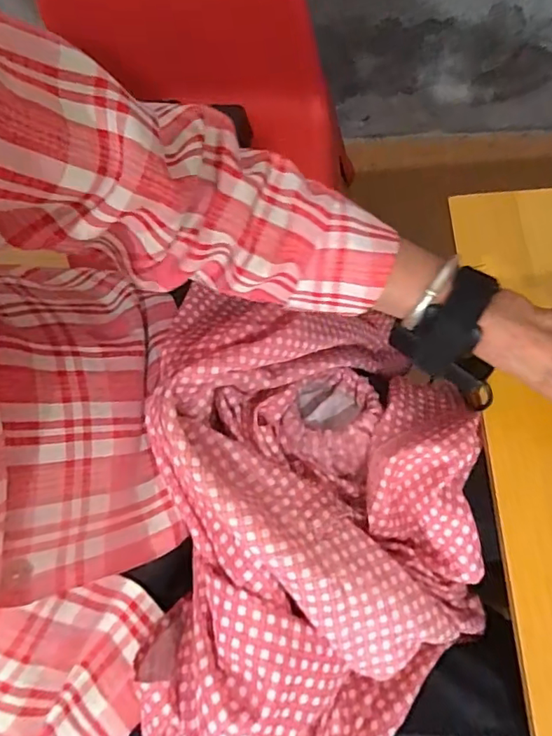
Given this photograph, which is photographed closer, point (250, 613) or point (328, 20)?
point (250, 613)

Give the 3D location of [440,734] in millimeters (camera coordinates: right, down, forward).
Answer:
(106, 211, 351)

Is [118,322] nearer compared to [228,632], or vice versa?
[228,632]

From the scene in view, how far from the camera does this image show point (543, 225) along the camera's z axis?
394mm

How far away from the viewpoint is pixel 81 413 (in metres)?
0.34

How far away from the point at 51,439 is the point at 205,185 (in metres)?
0.17

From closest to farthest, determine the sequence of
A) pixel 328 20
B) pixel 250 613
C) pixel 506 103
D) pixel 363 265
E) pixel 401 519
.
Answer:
pixel 363 265 < pixel 250 613 < pixel 401 519 < pixel 328 20 < pixel 506 103

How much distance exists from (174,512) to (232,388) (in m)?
0.09

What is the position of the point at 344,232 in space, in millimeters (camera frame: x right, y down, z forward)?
(43, -83, 289)

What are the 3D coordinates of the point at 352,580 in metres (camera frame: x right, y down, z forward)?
(0.050, 0.113, 0.323)

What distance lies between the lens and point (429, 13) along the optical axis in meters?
0.70

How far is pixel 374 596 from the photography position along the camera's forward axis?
0.33 m

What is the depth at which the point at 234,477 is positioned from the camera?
1.135 ft

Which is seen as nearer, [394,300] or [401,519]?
[394,300]

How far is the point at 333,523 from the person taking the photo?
335mm

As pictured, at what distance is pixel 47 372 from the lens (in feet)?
1.10

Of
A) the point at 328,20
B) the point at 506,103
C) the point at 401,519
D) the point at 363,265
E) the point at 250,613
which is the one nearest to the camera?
the point at 363,265

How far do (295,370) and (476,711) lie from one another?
23.8 centimetres

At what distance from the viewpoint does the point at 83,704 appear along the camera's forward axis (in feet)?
1.22

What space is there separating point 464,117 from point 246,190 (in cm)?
82.8

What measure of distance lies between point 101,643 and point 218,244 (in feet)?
0.84

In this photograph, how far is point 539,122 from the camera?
0.89 m

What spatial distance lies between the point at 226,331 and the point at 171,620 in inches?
7.41
